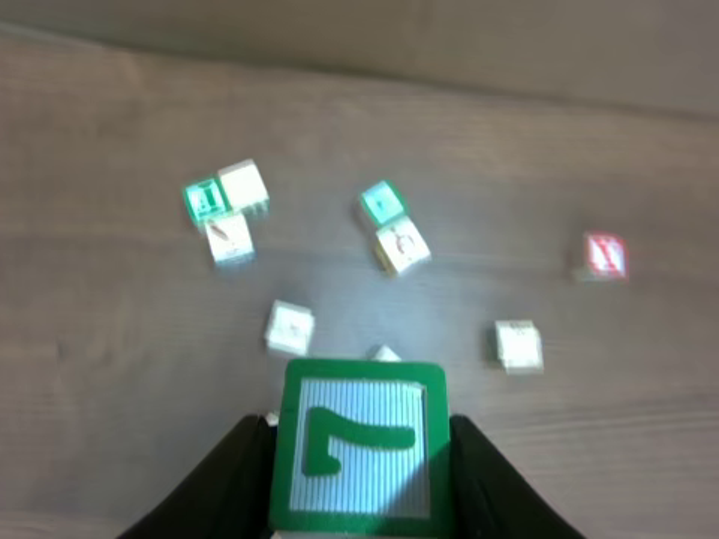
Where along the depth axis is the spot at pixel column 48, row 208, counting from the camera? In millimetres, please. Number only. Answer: 381
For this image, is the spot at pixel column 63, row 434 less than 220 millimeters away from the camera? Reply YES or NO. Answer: NO
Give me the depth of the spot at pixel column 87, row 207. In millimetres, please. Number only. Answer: 385
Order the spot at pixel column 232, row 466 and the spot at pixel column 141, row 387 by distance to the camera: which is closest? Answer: spot at pixel column 232, row 466
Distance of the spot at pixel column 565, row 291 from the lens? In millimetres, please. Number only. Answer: 422
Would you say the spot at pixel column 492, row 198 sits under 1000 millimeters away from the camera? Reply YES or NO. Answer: YES
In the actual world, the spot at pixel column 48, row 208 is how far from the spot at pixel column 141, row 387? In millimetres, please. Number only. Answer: 163
